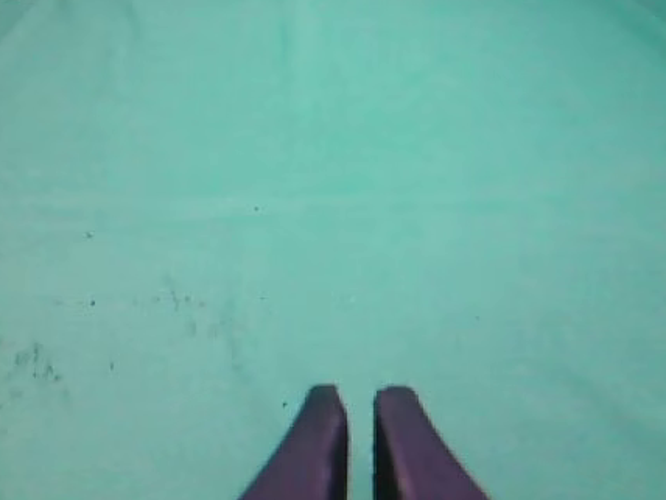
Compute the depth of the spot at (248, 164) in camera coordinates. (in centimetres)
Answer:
44cm
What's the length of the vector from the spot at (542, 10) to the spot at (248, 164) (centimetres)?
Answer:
28cm
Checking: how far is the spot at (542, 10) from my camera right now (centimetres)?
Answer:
57cm
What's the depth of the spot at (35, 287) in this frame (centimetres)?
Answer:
37cm
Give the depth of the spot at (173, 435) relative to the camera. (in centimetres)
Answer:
30cm
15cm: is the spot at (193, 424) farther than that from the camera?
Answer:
Yes
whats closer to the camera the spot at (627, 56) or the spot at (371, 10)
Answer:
The spot at (627, 56)
